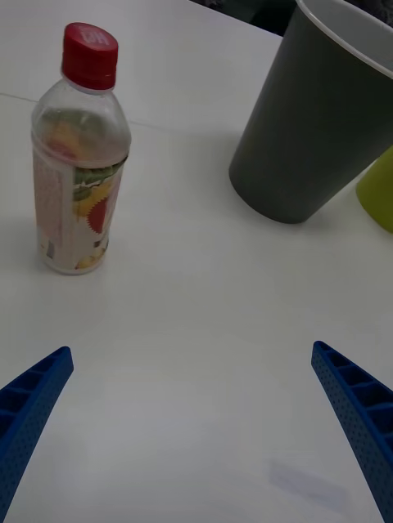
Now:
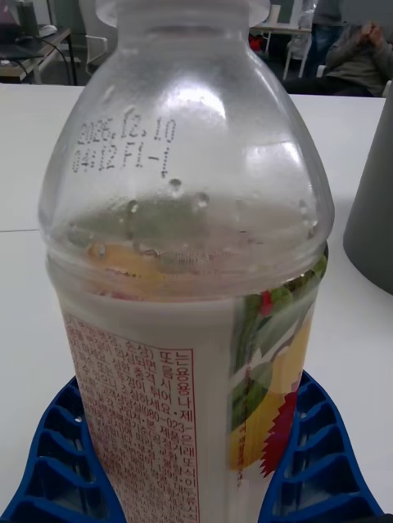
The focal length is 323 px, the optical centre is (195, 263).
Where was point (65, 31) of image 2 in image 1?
out of view
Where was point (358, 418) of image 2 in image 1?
[192, 246]
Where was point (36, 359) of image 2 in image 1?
[20, 180]
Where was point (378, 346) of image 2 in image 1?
[220, 221]
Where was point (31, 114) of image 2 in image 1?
out of view
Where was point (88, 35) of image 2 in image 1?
out of view
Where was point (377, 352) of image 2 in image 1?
[218, 223]
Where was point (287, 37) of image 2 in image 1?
out of view
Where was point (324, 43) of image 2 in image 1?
out of view
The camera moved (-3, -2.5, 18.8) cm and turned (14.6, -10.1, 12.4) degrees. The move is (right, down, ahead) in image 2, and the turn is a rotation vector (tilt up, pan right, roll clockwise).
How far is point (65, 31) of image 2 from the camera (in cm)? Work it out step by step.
Match in image 1: out of view, so can't triangulate
Depth ~ 222.2 cm
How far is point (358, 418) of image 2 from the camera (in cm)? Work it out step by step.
Match in image 1: (192, 246)
Lens distortion: small
Corrected for the turn = (192, 246) rotated by (-14.6, 10.1, -12.4) degrees = (255, 324)
Parallax in x = 255 - 358 = -103 px
Pixels from centre = 255 - 195 = 60 px
Depth = (focal length * move right - pixels from centre * move ahead) / parallax = (323 * (-3) - 60 * 18.8) / (-103) = (-969 - 1128) / (-103) = -2097 / (-103) = 20.4 cm
